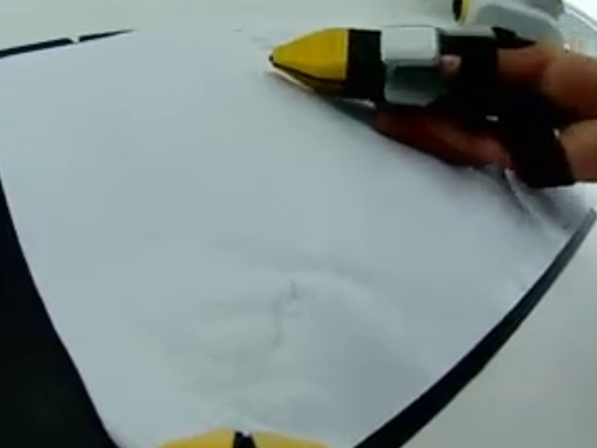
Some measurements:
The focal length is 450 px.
the point at x=421, y=83 rearward offset from the point at x=268, y=339 (centimeters)	8.6
camera depth of the point at x=556, y=230 (centimeters)	24.9
depth reading for the point at x=459, y=232 (centimeters)	21.6
